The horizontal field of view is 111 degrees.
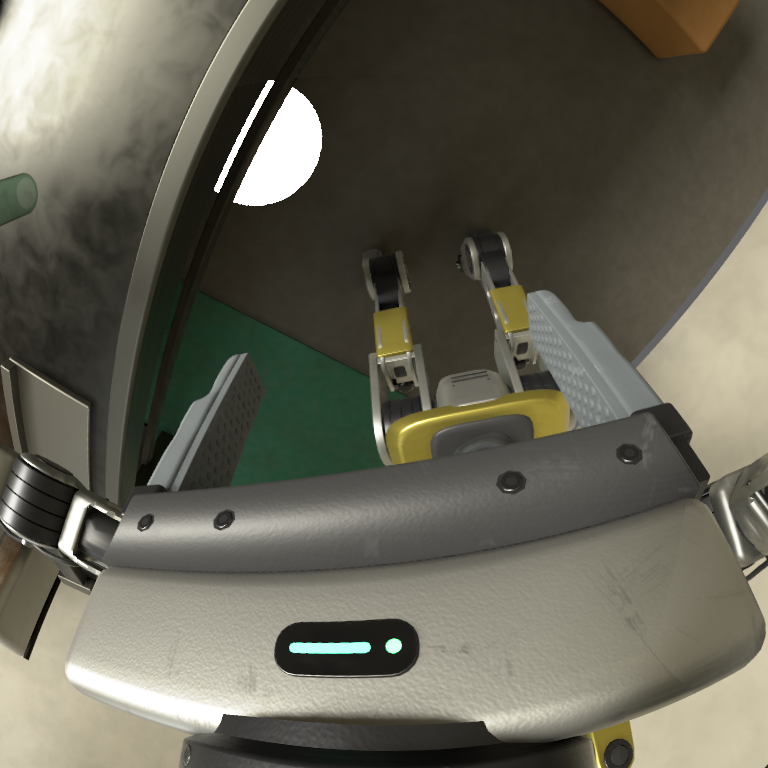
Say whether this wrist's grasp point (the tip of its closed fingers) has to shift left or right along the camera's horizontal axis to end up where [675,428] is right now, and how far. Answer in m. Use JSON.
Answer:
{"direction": "right", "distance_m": 0.061}

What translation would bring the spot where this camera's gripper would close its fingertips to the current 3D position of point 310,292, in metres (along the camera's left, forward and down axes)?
(0.269, 1.245, -0.318)

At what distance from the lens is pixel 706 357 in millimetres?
1219

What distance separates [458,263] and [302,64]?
2.520ft

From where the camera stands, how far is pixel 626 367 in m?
0.090

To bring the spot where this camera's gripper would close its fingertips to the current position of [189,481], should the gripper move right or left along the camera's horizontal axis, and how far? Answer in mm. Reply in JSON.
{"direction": "left", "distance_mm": 56}

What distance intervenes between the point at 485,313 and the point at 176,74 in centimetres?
128.4

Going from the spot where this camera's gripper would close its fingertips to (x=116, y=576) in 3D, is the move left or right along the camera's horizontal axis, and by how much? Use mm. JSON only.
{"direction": "left", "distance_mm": 52}

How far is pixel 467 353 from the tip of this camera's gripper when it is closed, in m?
1.431

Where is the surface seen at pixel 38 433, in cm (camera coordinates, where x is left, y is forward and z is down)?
(78.9, 65.4, 11.3)

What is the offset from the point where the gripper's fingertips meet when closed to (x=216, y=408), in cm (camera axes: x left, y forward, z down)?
(5.7, -2.8, 2.4)

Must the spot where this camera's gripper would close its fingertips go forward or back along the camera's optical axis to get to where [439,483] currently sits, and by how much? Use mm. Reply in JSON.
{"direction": "back", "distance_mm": 90}

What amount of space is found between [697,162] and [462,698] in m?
1.792

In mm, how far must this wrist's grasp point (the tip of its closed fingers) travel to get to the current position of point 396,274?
715

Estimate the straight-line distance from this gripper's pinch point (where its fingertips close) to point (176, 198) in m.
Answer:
0.444

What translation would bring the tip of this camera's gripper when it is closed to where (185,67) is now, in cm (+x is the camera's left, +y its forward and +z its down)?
(24.0, 17.2, -36.5)

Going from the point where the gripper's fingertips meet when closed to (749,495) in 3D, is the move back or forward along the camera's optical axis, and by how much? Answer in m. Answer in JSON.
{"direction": "forward", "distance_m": 0.046}

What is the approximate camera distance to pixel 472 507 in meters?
0.056

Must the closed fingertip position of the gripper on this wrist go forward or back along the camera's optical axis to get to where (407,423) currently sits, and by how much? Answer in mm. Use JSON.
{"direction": "forward", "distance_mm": 425}

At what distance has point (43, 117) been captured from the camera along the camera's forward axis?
1.059 feet
